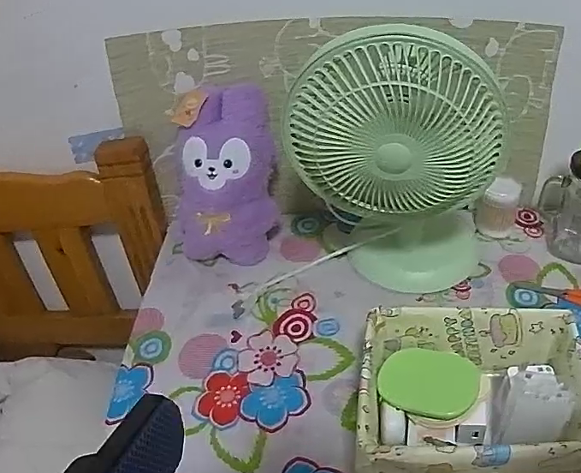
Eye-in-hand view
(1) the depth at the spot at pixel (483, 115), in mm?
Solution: roughly 440 mm
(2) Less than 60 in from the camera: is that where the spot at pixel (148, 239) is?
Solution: yes
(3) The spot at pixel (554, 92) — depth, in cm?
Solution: roughly 63.8 cm
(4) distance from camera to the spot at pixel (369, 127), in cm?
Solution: roughly 45.6 cm
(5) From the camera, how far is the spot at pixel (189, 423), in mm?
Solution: roughly 517 mm
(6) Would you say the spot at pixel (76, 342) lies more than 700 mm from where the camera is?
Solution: yes
